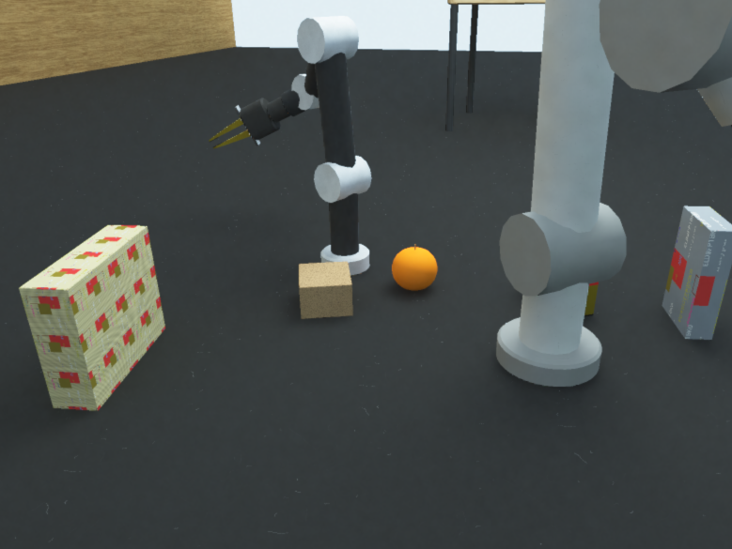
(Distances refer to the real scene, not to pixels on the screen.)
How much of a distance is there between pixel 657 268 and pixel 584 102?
0.574m

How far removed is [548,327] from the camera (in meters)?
0.801

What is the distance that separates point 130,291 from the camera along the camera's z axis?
847 millimetres

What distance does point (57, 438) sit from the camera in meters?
0.730

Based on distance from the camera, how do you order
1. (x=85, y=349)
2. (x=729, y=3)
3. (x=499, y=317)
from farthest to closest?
(x=499, y=317) → (x=85, y=349) → (x=729, y=3)

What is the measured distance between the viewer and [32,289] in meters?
0.707

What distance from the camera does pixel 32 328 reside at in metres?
0.732

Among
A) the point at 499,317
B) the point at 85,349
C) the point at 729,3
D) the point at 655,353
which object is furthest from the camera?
the point at 499,317

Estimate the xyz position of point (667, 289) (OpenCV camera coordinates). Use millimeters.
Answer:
(490, 24, 984)

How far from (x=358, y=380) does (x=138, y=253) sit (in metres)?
0.362

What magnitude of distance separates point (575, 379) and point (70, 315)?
2.092 feet

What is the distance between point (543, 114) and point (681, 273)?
1.300 ft

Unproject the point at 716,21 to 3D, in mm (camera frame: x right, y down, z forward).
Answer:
(204, -148, 352)

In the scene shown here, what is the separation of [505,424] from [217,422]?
1.160 feet

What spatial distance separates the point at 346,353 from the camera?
89.1cm

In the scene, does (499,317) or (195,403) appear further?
(499,317)

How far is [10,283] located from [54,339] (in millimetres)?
481

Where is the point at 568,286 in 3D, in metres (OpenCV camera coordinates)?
(0.259, 0.016, 0.772)

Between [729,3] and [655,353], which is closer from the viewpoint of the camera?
[729,3]

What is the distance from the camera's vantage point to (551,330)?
0.802 meters

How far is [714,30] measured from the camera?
35.5 cm

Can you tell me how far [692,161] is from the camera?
71.49 inches
